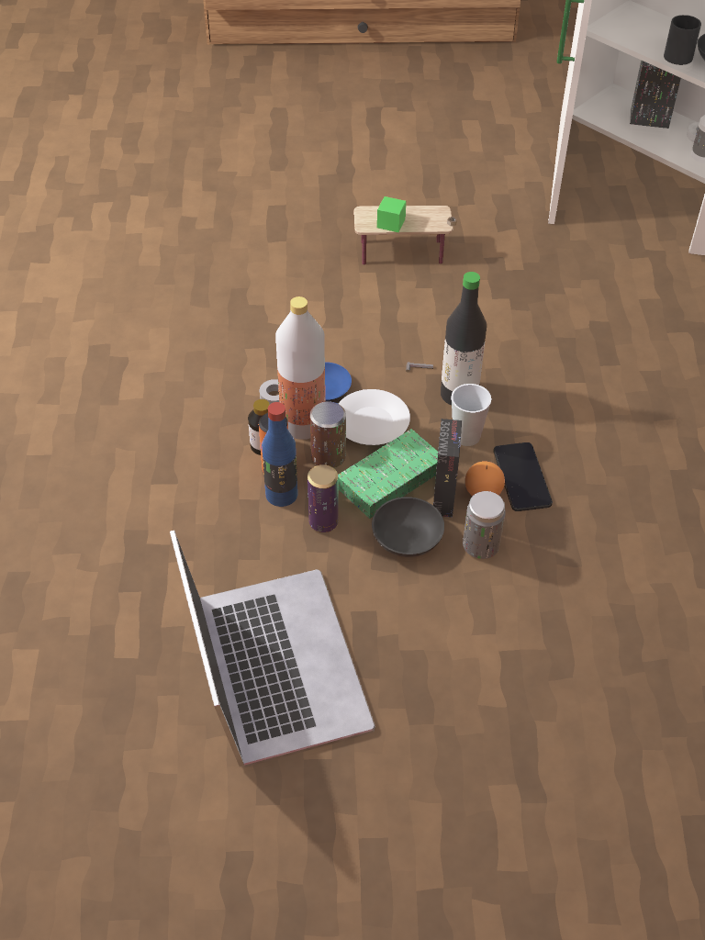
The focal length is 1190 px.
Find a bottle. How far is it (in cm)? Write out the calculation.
Pixel: (300, 366)
Edges: (277, 369), (324, 366)
Size in the image = √((324 - 277)² + (369 - 366)²) = 47 px
Physical size ≈ 8.6 cm
Distance = focal length · physical size / size in the image = 1190 · 8.6 / 47 = 217.7 cm
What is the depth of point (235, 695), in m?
1.919
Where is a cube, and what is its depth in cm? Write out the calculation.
Pixel: (391, 214)
Edges: (388, 230), (394, 198)
Size in the image = √((394 - 388)² + (230 - 198)²) = 33 px
Physical size ≈ 6.8 cm
Distance = focal length · physical size / size in the image = 1190 · 6.8 / 33 = 245.2 cm
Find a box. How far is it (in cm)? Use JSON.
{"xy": [447, 466], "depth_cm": 207.1}
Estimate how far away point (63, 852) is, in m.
1.762
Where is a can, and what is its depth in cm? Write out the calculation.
Pixel: (328, 434)
Edges: (310, 435), (345, 435)
Size in the image = 345 - 310 = 35 px
Physical size ≈ 6.4 cm
Distance = focal length · physical size / size in the image = 1190 · 6.4 / 35 = 217.6 cm
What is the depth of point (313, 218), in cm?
274.4
